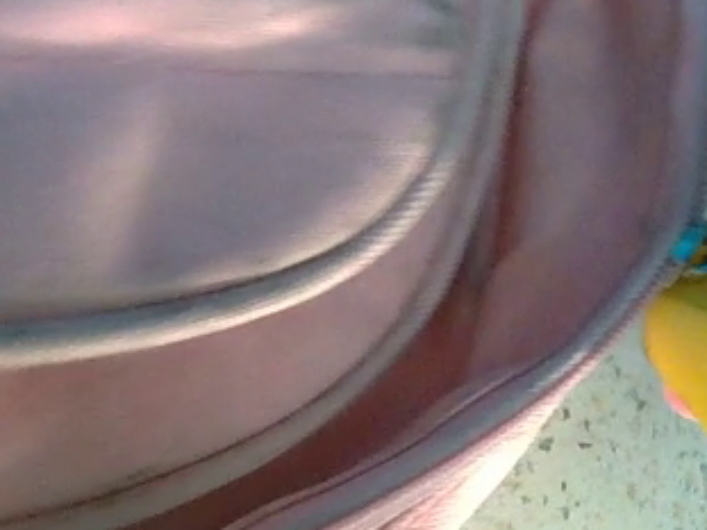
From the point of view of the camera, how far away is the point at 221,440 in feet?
0.407

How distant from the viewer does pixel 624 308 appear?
0.145 meters

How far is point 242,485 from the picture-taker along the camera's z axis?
12.9 centimetres

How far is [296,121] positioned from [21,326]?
4.4 cm

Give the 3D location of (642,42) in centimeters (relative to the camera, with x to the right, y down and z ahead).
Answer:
(5.1, -3.9, 16.6)

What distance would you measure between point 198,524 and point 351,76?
6.6cm

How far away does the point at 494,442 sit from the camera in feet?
0.443

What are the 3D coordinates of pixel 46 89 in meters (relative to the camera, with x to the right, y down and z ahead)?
(-0.035, -0.020, 0.100)

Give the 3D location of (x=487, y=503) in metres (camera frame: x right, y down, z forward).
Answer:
(0.033, 0.058, 0.215)

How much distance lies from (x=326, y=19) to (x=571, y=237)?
0.063 metres

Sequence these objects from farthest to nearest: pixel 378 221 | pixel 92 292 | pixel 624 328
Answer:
pixel 624 328 > pixel 378 221 > pixel 92 292

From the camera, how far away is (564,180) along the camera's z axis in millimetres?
162

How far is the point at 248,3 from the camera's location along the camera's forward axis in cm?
11.3

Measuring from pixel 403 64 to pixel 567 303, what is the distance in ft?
0.168

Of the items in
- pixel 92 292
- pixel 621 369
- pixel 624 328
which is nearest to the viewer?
pixel 92 292

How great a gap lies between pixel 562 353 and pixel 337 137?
51 mm

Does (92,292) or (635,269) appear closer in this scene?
(92,292)

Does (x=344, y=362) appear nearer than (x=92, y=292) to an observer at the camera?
No

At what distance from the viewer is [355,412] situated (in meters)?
0.141

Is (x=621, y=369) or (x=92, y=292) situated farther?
(x=621, y=369)

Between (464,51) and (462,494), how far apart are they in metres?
0.066

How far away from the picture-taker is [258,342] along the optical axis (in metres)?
0.124

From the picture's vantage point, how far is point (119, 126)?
104 mm
